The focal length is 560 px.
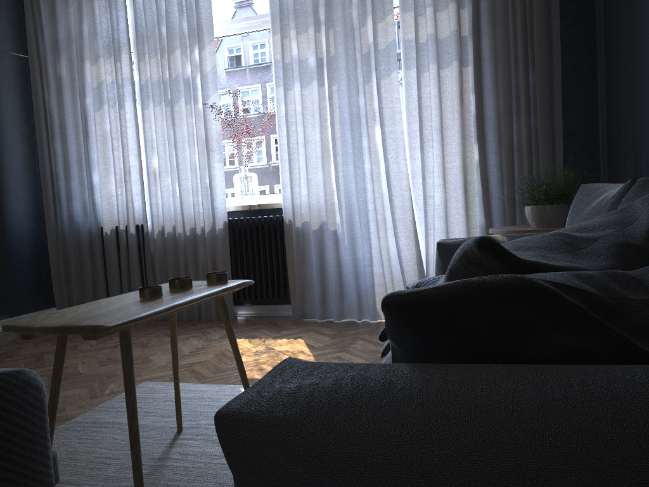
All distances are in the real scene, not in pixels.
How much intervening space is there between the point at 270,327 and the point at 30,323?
253 centimetres

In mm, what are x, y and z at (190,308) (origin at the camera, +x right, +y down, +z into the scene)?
(-1008, 421, 4224)

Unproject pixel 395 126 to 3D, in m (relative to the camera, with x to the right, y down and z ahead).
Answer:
(0.46, -0.81, 3.62)

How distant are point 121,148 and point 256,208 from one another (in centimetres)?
118

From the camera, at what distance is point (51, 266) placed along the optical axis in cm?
453

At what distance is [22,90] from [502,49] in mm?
3753

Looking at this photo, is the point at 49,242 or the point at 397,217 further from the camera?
the point at 49,242

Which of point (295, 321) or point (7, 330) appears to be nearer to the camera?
point (7, 330)

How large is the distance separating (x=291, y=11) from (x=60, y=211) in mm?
2420

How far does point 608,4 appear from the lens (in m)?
3.08

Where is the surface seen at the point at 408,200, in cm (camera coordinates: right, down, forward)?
(54, -34, 364)

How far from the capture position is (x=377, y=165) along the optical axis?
364 cm

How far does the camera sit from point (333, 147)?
12.3 feet

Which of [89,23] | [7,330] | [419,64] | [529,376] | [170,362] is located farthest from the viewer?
[89,23]

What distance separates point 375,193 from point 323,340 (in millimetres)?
1022

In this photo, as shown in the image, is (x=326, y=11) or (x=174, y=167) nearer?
(x=326, y=11)

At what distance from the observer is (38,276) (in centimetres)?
469

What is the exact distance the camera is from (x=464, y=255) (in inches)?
33.2

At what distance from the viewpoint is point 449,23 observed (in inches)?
137

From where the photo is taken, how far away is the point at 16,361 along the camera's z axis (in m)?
3.28

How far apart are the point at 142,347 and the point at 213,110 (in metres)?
1.73

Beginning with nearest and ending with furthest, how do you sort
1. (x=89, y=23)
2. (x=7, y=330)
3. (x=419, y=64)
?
1. (x=7, y=330)
2. (x=419, y=64)
3. (x=89, y=23)

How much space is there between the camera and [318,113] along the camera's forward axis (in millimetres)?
3801
